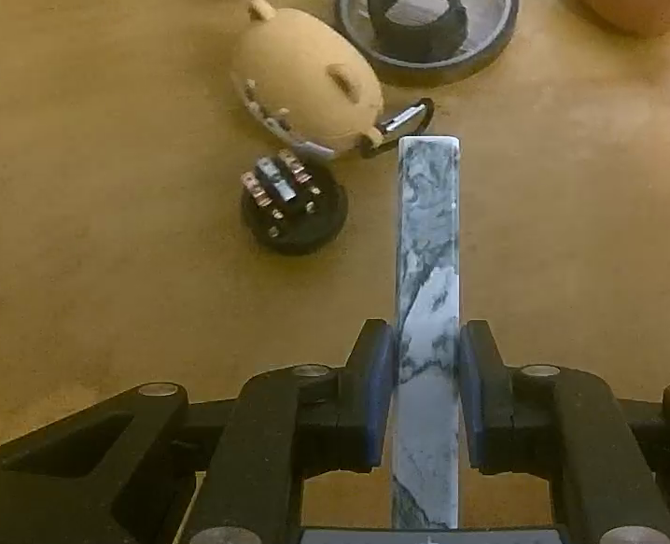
1. Point (593, 532) vs point (352, 28), which is nearer the lens?
point (593, 532)
2. Find the distance between point (34, 328) and point (352, 28). (Unit: centimetres) A rough figure will do.
20
3. Depth of point (432, 23) from the viewer, in centimetres? A rough figure will do.
27
